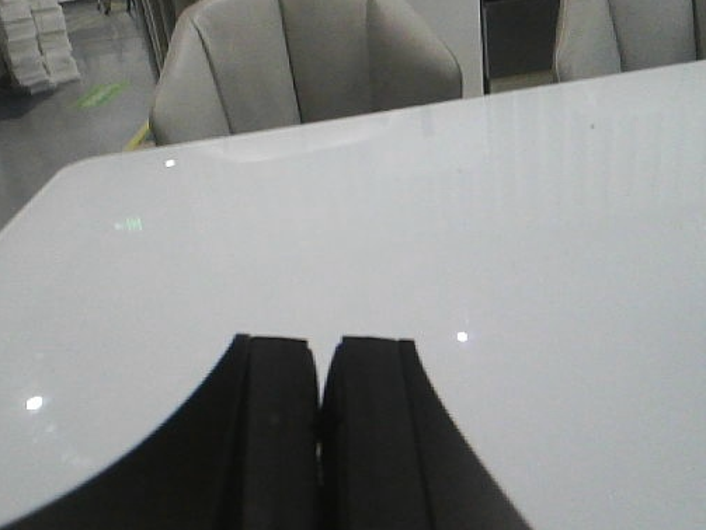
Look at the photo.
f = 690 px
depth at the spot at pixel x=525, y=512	310 mm.
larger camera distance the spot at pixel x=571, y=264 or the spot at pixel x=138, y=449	The spot at pixel x=571, y=264.
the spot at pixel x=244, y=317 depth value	484 mm.
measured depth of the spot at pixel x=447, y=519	75 mm.
